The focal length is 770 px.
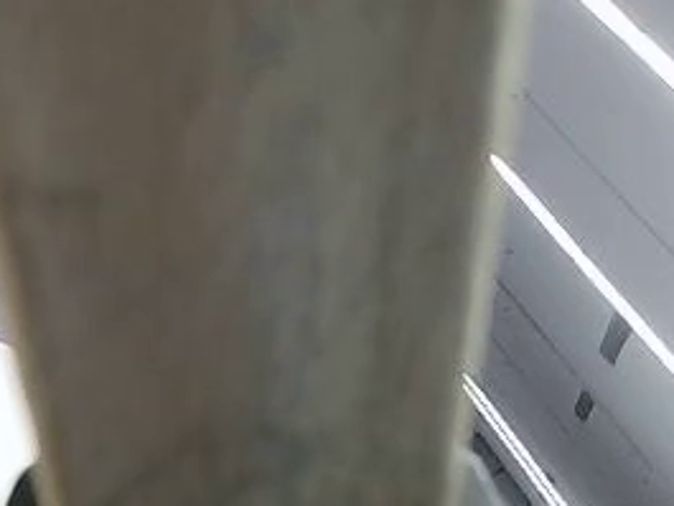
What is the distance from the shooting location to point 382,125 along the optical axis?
0.143 feet

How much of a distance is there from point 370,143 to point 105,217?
0.049ft

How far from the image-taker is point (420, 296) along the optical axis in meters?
0.047

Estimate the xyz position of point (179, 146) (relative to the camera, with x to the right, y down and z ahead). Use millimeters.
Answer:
(-8, -6, 42)

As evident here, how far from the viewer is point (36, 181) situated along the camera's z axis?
41 mm

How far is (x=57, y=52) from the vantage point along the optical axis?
0.039 m

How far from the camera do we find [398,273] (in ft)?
0.153

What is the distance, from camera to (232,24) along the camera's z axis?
0.040m

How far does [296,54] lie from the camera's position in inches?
1.63

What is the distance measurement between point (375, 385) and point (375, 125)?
0.015 metres

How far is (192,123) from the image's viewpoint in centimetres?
4.1

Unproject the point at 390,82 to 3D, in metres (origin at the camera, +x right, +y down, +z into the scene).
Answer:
(0.002, -0.008, 0.043)

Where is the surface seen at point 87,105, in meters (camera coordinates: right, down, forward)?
(-0.013, -0.008, 0.040)

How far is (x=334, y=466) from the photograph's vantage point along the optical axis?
4.9 centimetres
